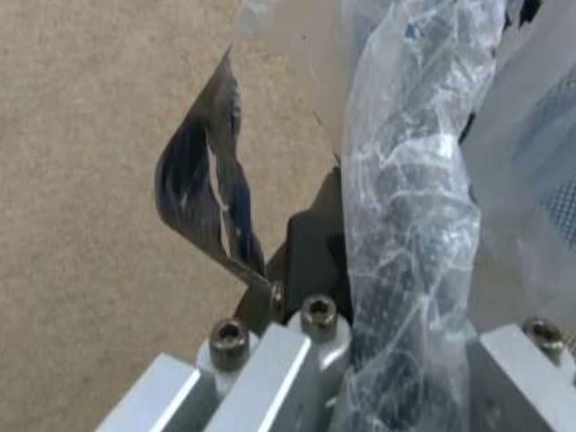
**Question:** Of the two, pixel 409,321 and pixel 5,50, which one is farther back?
A: pixel 5,50
B: pixel 409,321
**Answer:** A

**Question:** Please determine whether pixel 297,104 is closer to the camera than pixel 424,117.
A: No
B: Yes
**Answer:** A

**Question:** closest to cam between pixel 333,256 and pixel 407,176?
A: pixel 407,176
B: pixel 333,256
**Answer:** A

**Question:** What's the depth of pixel 436,289 in this frame?
A: 9 cm
B: 17 cm
**Answer:** A

